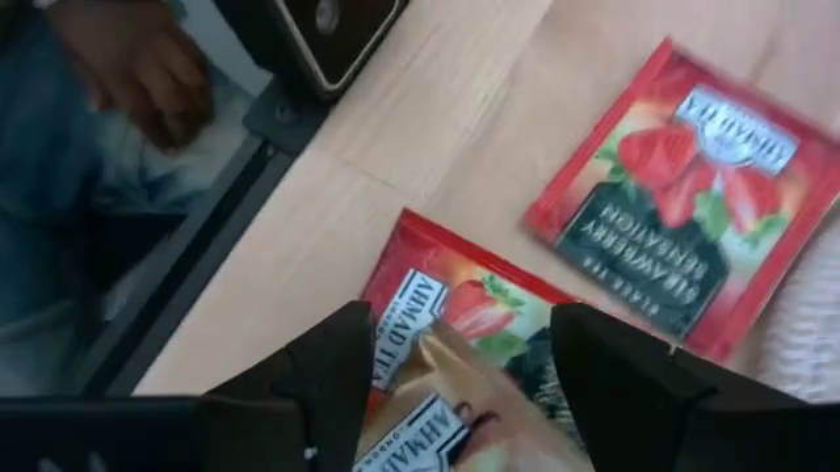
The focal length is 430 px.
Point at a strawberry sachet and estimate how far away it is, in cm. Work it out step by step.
Location: (683, 197)
Opposite edges: (587, 135), (789, 265)
Apparent size = sqrt((789 - 587)^2 + (265 - 135)^2) = 240 px
Physical size: about 6.2 cm
Depth = focal length * physical size / apparent size = 430 * 6.2 / 240 = 11.1 cm
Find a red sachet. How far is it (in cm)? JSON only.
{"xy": [448, 316], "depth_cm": 11.1}
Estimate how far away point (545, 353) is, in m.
0.107
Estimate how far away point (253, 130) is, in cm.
13.2
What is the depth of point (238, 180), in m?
0.131
